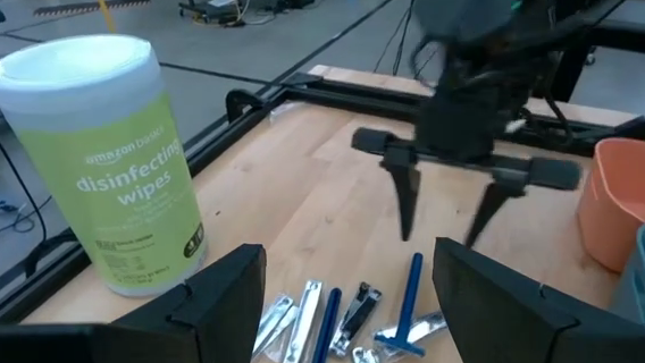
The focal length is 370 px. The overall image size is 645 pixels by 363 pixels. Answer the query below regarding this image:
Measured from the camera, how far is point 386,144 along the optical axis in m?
0.333

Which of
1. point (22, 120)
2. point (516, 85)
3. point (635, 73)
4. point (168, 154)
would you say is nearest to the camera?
point (22, 120)

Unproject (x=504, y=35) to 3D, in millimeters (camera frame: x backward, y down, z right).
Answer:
(-234, -92, 115)

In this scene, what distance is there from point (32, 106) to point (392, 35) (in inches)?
153.70

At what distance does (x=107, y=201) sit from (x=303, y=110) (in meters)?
0.423

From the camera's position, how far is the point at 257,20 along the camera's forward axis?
13.976ft

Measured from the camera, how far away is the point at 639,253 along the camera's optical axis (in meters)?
0.282

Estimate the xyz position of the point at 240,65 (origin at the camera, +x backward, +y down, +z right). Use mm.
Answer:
(-3171, -1007, -713)

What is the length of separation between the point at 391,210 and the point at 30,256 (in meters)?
1.498

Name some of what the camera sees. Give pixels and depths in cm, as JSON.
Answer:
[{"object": "razor", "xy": [409, 311], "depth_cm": 32.3}]

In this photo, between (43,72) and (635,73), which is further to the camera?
(635,73)

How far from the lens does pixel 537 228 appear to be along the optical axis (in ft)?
1.360

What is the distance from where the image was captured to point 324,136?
1.892 ft

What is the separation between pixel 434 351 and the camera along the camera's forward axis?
0.304 meters

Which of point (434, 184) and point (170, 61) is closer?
point (434, 184)

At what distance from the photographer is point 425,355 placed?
0.986ft

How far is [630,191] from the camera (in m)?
0.433

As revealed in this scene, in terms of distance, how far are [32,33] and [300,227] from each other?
4.793 meters
